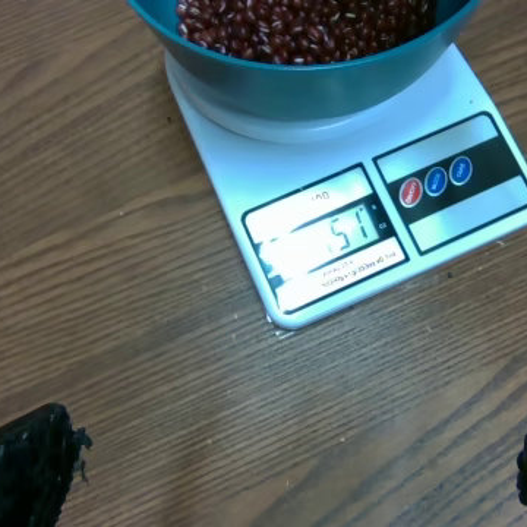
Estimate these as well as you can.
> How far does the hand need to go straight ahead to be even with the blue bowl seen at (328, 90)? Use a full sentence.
The approach depth from the fingertips to the blue bowl seen at (328, 90) is about 121 millimetres.
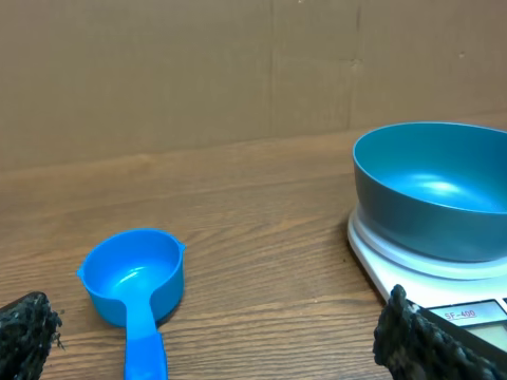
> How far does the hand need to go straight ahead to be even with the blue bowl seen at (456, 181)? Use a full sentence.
The approach depth from the fingertips to the blue bowl seen at (456, 181) is about 252 millimetres.
